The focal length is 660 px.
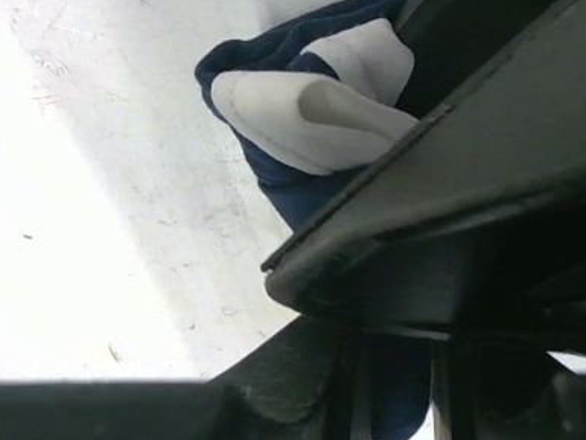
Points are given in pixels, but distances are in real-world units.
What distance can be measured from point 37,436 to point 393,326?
0.066 meters

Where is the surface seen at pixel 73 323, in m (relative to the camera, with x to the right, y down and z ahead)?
(-0.051, 0.025, 0.173)

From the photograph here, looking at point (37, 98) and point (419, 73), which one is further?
point (37, 98)

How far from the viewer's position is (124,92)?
0.130 meters

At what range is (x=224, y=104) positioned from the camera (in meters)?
0.098

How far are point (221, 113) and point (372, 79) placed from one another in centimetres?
2.3

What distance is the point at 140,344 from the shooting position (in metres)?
0.176

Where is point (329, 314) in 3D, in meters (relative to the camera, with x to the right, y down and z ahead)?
(0.006, 0.014, 0.098)

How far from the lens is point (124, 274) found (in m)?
0.161

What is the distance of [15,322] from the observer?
0.570ft

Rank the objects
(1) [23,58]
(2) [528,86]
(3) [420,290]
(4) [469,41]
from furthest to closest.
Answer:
(1) [23,58], (4) [469,41], (3) [420,290], (2) [528,86]

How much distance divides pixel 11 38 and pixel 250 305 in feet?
0.250

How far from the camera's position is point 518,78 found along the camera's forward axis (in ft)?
0.186

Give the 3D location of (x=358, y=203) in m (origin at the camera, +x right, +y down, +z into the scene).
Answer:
(0.008, -0.002, 0.081)

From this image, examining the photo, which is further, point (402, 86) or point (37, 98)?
point (37, 98)

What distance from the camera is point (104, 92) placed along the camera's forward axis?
13.1cm

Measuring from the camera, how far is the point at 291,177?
10.9 centimetres

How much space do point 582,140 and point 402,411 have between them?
91 millimetres

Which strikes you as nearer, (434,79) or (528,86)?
(528,86)

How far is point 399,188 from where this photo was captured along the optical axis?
7.1 cm

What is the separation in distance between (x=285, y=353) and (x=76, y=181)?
0.244ft

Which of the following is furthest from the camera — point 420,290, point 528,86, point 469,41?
point 469,41

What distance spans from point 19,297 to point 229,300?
4.8 centimetres
